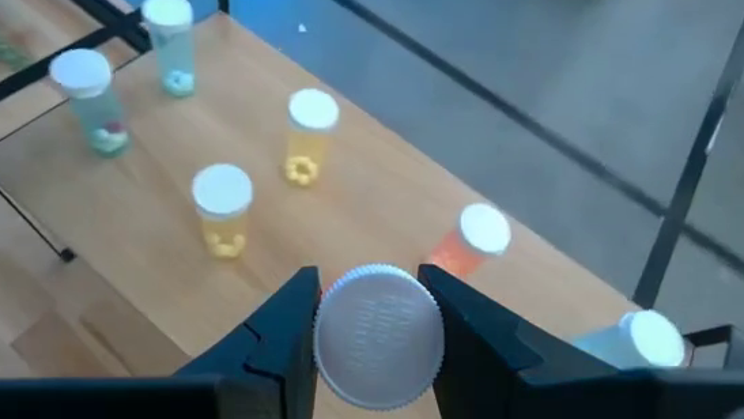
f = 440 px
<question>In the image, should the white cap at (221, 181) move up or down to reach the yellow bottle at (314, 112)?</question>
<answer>up</answer>
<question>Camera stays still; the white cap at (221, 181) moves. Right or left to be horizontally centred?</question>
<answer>right</answer>
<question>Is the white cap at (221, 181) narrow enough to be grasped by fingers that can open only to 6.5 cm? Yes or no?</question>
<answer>yes</answer>
